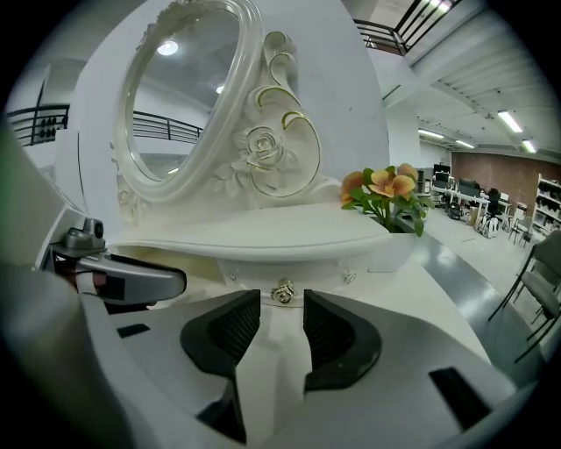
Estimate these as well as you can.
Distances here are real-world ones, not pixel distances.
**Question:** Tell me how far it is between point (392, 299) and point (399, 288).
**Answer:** About 2.5 centimeters.

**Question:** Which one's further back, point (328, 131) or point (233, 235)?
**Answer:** Point (328, 131).

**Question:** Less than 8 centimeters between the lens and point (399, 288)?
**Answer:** No.

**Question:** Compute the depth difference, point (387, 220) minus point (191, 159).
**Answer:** About -6.4 centimeters.

